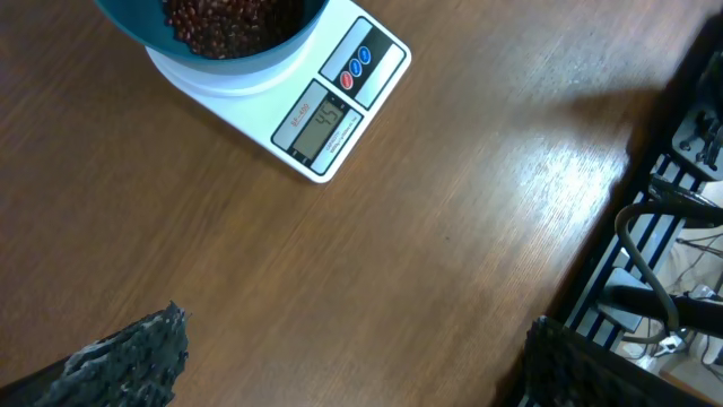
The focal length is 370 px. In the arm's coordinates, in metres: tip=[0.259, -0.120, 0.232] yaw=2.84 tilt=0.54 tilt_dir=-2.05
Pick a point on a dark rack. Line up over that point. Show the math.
Dark rack: at (667, 226)
Going straight down, the gripper lands at: (332, 259)
Offset right in the image ≈ 0.335 m
Offset up in the image ≈ 0.032 m
Image right, in the arm's axes = (cos(yaw), sin(yaw)) = (cos(2.84), sin(2.84)) = (-0.955, 0.297)
Image up, in the arm's axes = (-sin(yaw), cos(yaw)) = (-0.297, -0.955)
Move = offset right * image right + offset up * image up = 0.335 * (-0.955, 0.297) + 0.032 * (-0.297, -0.955) = (-0.329, 0.069) m
Goal = tip + move = (0.259, -0.120) + (-0.329, 0.069) = (-0.070, -0.051) m
Length of the move = sqrt((-0.329)^2 + 0.069^2) = 0.336 m
Lined up already (within 0.02 m)? 0.336 >= 0.02, so no
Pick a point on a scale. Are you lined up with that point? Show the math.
Scale: at (333, 113)
Going straight down, the gripper lands at: (332, 259)
Offset right in the image ≈ -0.002 m
Offset up in the image ≈ 0.129 m
Image right, in the arm's axes = (cos(yaw), sin(yaw)) = (cos(2.84), sin(2.84)) = (-0.955, 0.297)
Image up, in the arm's axes = (-sin(yaw), cos(yaw)) = (-0.297, -0.955)
Move = offset right * image right + offset up * image up = -0.002 * (-0.955, 0.297) + 0.129 * (-0.297, -0.955) = (-0.036, -0.124) m
Goal = tip + move = (0.259, -0.120) + (-0.036, -0.124) = (0.223, -0.244) m
Length of the move = sqrt((-0.036)^2 + (-0.124)^2) = 0.129 m
Lined up (within 0.02 m)? 0.129 >= 0.02, so no
